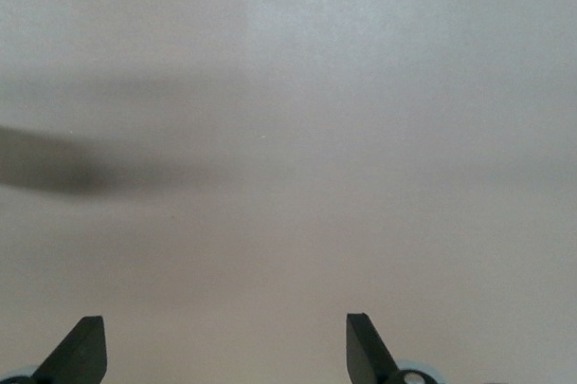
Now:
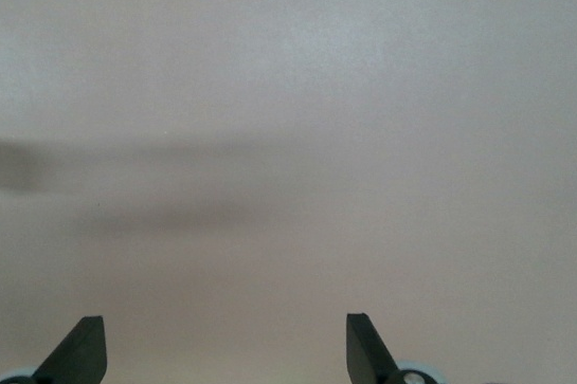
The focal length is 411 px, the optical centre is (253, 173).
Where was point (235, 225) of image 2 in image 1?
[331, 242]
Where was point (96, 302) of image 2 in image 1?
[161, 320]
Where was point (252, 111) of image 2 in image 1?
[368, 113]
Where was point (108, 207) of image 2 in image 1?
[183, 218]
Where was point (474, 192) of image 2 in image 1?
out of view
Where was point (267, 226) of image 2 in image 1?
[367, 244]
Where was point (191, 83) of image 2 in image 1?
[298, 75]
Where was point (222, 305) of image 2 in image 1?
[305, 325]
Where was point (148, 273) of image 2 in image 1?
[225, 291]
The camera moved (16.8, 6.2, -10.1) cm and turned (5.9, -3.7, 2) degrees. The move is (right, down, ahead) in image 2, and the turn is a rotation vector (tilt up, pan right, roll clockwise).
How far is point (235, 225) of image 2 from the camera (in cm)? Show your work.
In image 1: (331, 242)
Lens distortion: small
Corrected for the turn = (331, 242) rotated by (-5.9, 3.7, -2) degrees = (364, 284)
Parallax in x = 364 - 235 = 129 px
Pixels from centre = 364 - 253 = 111 px
Depth = (focal length * move right - pixels from centre * move ahead) / parallax = (411 * 16.8 - 111 * (-10.1)) / 129 = (6904.8 - (-1121.1)) / 129 = 8025.9 / 129 = 62.2 cm
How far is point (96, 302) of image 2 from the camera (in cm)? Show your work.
In image 1: (161, 320)
Lens distortion: small
Corrected for the turn = (161, 320) rotated by (-5.9, 3.7, -2) degrees = (191, 370)
Parallax in x = 191 - 96 = 95 px
Pixels from centre = 191 - 253 = -62 px
Depth = (focal length * move right - pixels from centre * move ahead) / parallax = (411 * 16.8 - (-62) * (-10.1)) / 95 = (6904.8 - 626.2) / 95 = 6278.6 / 95 = 66.1 cm
